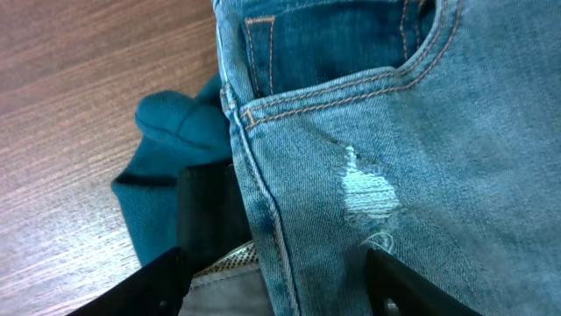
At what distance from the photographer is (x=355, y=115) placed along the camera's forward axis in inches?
4.20

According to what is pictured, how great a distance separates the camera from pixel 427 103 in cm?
11.0

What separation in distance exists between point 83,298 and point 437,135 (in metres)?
0.191

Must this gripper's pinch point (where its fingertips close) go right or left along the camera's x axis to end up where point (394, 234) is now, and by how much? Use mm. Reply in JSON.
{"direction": "right", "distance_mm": 42}

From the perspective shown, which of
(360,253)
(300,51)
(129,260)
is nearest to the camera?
(360,253)

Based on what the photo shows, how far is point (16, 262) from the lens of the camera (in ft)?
0.518

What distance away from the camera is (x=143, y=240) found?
131 mm

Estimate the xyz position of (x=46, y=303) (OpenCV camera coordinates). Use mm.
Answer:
(-127, 80, 154)

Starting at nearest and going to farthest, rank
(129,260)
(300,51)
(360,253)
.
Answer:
1. (360,253)
2. (300,51)
3. (129,260)

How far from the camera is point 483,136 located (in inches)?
4.16

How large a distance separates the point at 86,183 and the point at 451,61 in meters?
0.188

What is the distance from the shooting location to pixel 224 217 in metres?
0.111

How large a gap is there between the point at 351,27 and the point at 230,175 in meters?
0.078

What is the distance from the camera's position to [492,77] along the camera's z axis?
0.349 ft

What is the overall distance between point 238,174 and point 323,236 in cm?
3.8

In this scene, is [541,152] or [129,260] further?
[129,260]

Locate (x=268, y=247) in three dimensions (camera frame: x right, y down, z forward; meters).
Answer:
(-0.003, 0.032, 0.101)

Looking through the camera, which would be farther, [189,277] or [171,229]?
[171,229]

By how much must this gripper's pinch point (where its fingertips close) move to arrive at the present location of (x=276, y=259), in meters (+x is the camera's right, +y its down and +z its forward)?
(0.000, 0.001, 0.004)

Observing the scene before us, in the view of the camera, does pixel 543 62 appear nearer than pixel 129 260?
Yes

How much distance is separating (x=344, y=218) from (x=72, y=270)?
0.151 m

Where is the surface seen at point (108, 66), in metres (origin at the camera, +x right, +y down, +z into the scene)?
(-0.097, -0.052, 0.161)

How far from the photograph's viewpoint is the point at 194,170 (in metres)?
0.114

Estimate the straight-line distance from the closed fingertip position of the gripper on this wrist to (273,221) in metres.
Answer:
0.014

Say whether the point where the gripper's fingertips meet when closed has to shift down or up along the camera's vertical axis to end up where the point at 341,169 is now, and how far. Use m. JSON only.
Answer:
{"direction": "up", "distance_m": 0.030}

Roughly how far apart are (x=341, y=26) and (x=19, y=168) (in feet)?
0.625

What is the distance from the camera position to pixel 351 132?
4.22 inches
